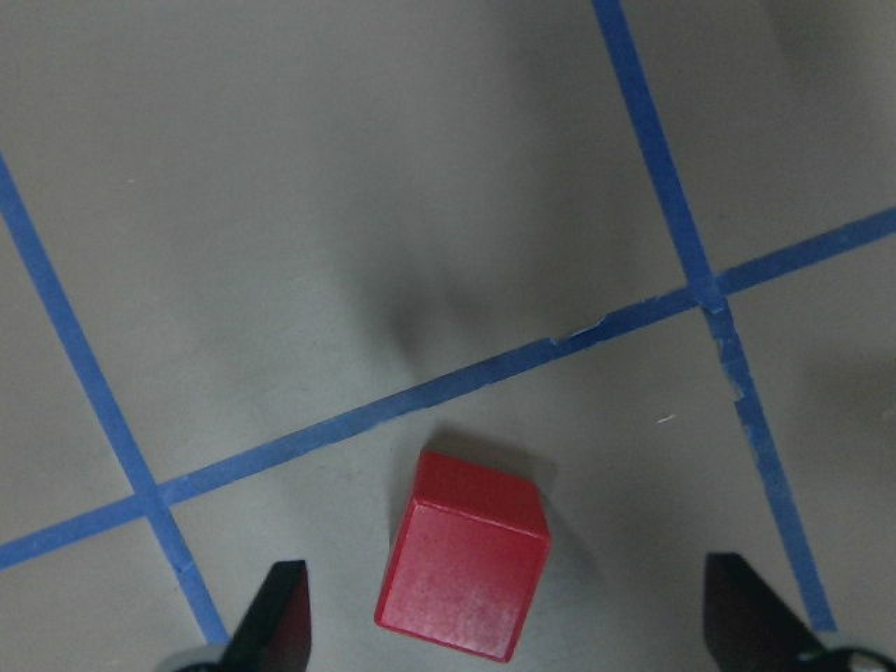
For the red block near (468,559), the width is five centimetres.
